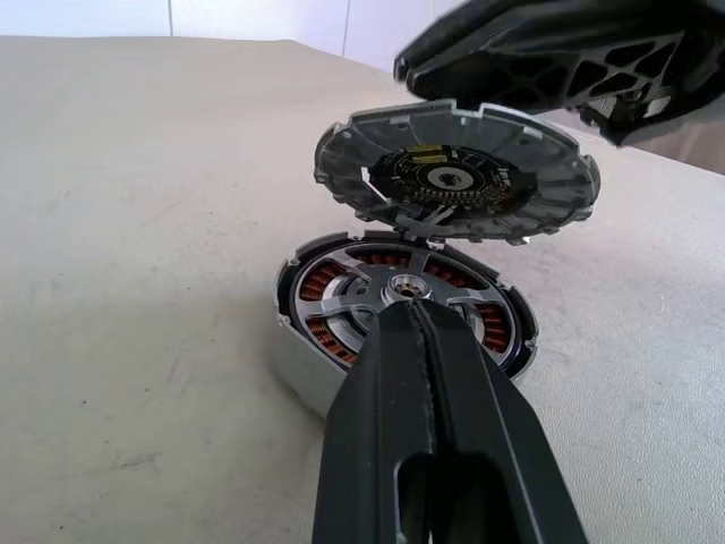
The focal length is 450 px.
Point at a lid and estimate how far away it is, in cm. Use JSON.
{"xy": [436, 170], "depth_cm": 13.2}
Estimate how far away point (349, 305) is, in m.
0.141
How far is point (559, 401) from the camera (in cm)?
17.9
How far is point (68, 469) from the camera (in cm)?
12.3
